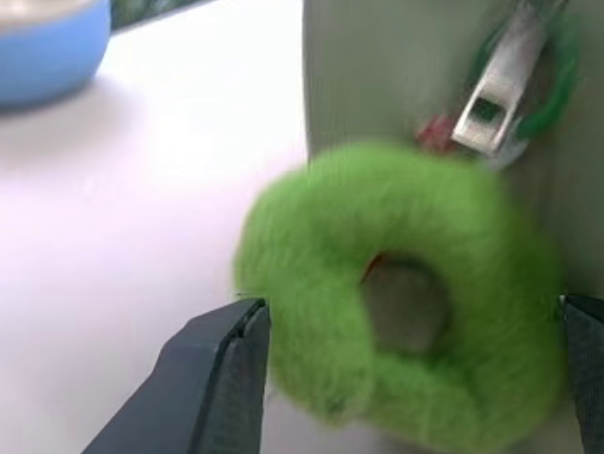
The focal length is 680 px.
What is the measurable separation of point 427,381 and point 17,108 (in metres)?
0.468

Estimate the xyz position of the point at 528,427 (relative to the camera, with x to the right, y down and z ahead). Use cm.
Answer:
(3.7, 3.3, 10.5)

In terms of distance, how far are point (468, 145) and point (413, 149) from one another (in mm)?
11

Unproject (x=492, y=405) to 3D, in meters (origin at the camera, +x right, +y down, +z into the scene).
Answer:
(0.030, 0.029, 0.104)

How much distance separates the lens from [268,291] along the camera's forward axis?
0.365ft

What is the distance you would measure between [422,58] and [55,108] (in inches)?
17.14

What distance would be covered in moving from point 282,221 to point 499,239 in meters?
0.036

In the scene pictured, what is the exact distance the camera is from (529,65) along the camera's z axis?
4.23 inches

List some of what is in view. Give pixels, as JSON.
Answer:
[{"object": "green plush keychain", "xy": [401, 306]}]

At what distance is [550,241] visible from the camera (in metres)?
0.108

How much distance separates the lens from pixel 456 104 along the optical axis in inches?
4.63

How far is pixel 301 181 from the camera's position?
0.118 meters

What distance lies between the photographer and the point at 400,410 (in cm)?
10.7

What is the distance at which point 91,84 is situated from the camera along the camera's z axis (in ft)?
1.771

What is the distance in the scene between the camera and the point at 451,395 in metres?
0.106
